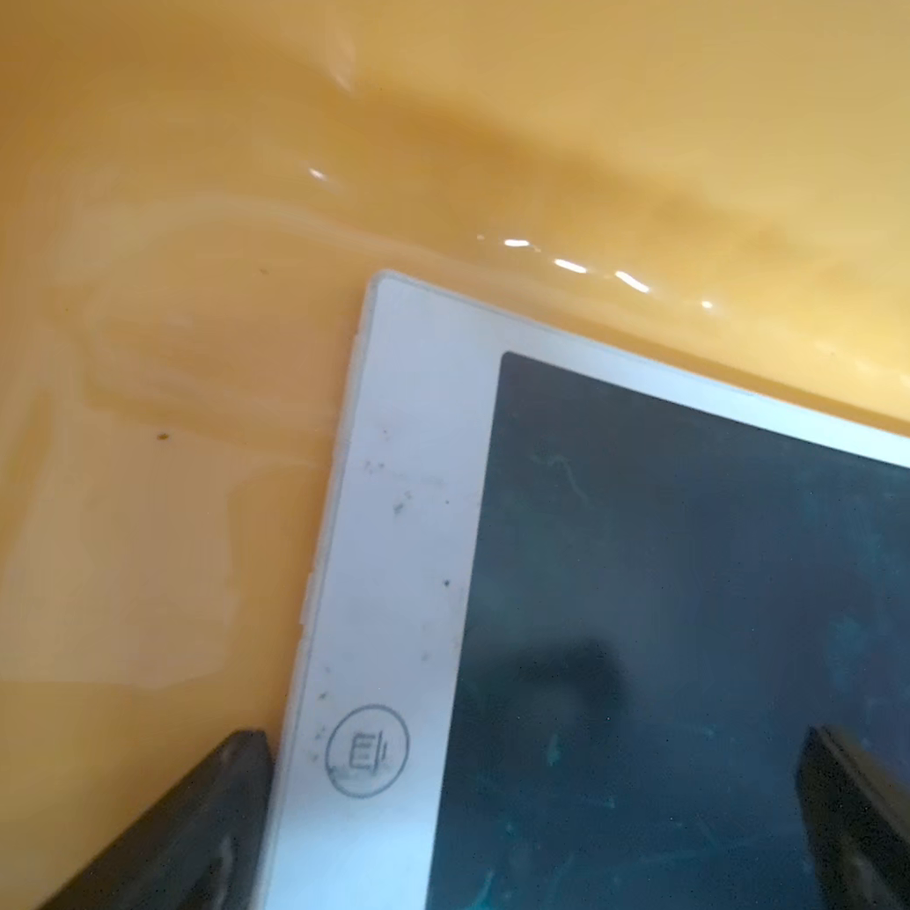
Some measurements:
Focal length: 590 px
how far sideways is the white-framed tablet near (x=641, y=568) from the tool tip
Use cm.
2.0 cm to the right.
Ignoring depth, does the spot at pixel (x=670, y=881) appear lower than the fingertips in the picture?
Yes.
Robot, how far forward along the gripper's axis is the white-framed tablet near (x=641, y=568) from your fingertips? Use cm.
3.5 cm.
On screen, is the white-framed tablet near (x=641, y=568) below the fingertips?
No.
